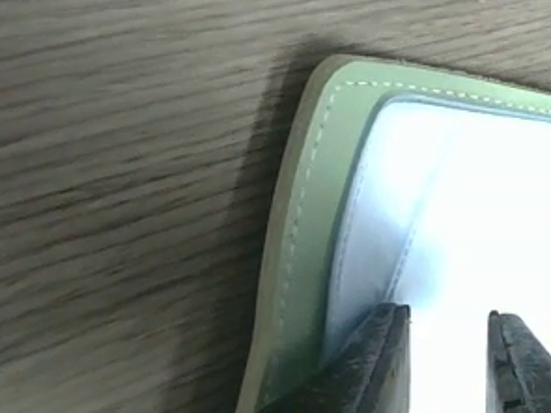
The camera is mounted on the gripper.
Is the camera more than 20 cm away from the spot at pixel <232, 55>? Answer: nope
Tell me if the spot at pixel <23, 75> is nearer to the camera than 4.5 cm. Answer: nope
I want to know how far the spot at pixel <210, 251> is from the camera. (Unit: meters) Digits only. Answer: 0.122
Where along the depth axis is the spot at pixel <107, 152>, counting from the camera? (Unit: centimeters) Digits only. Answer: 10.4
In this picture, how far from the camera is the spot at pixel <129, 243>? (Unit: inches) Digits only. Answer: 4.5
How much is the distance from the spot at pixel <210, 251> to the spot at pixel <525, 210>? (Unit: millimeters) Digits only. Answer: 70
